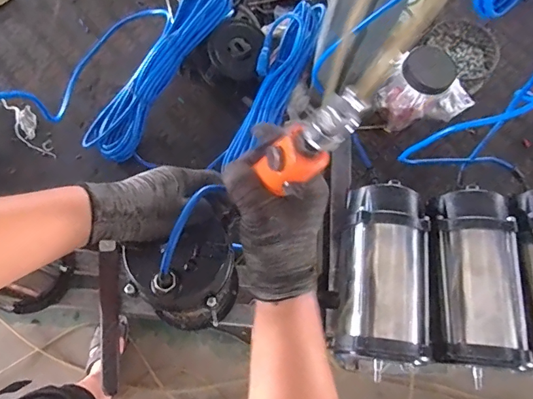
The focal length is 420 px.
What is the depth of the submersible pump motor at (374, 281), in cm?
63.8
